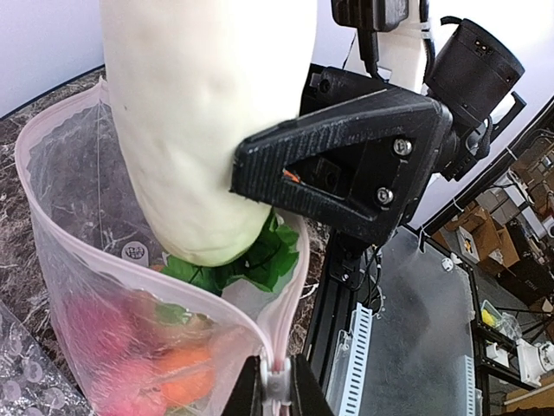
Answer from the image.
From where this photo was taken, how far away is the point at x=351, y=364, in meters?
The camera is 0.437m from the point at x=351, y=364.

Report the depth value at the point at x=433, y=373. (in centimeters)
Around 49.0cm.

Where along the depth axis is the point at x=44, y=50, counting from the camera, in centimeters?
44.4cm from the camera.

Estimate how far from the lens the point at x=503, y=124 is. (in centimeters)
Maybe 34.5cm.

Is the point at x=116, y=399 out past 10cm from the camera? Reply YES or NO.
YES

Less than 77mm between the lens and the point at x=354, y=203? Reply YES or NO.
NO

